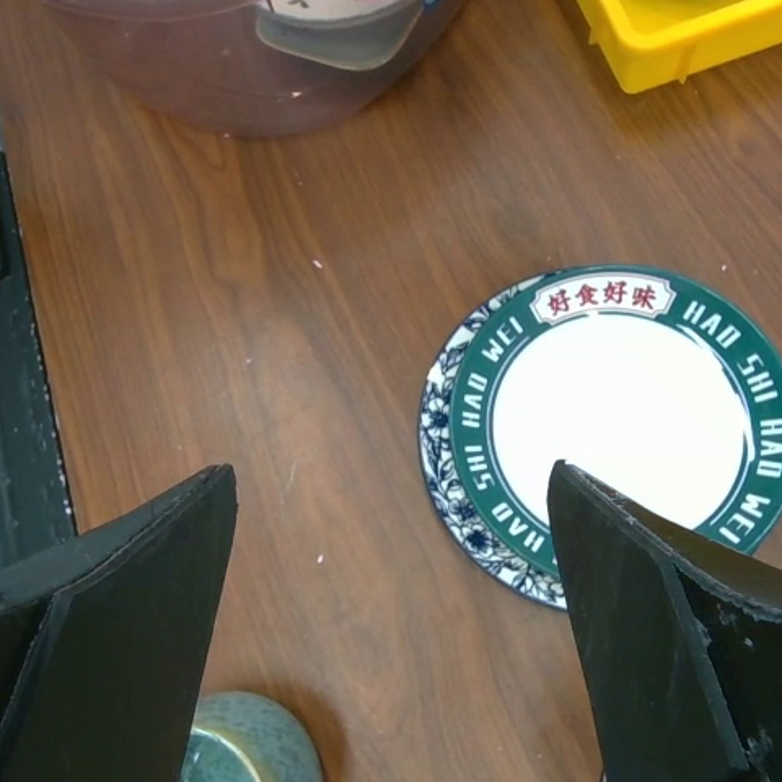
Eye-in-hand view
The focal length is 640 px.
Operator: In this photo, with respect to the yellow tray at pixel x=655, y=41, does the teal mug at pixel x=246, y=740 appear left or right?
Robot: Left
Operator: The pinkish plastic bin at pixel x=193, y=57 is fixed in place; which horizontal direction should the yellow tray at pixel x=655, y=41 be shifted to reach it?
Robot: Left
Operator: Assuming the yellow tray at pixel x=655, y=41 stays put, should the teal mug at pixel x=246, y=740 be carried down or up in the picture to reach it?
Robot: Up
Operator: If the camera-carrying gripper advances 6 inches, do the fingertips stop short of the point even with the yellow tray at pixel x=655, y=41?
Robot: Yes
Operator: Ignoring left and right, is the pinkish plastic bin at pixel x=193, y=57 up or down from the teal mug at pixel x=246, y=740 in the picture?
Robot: Up
